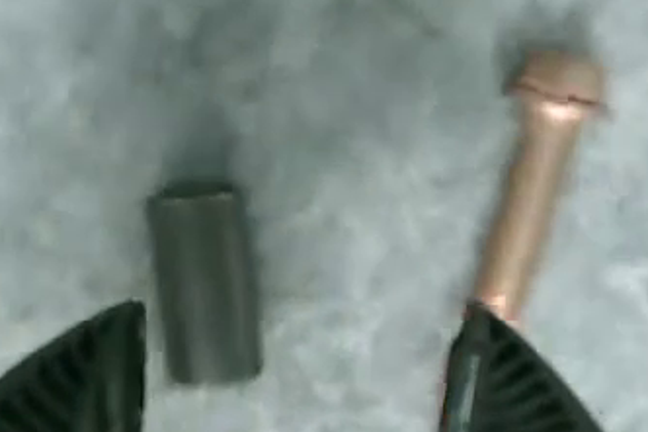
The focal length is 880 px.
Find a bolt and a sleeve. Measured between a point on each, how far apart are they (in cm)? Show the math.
Bolt: at (539, 184), depth ≈ 15.3 cm
Sleeve: at (205, 282), depth ≈ 14.7 cm
Difference across the image ≈ 6.0 cm
Depth difference = 15.3 - 14.7 = 0.6 cm
Straight-line distance = √(difference across the image² + depth difference²) = √(6.0² + 0.6²) = 6.0 cm
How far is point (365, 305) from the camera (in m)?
0.158
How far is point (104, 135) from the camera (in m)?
0.153
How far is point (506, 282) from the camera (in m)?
0.155
